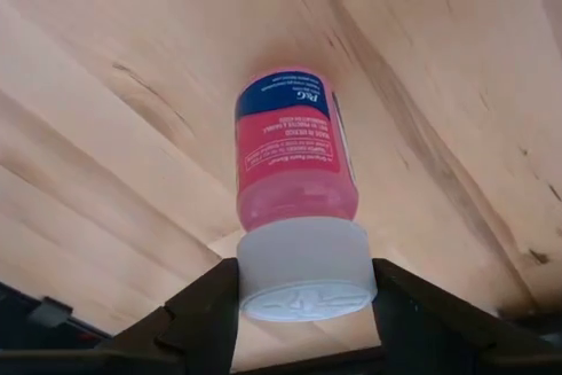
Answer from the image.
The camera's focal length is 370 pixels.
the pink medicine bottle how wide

34 millimetres

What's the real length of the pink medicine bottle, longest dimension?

77 millimetres

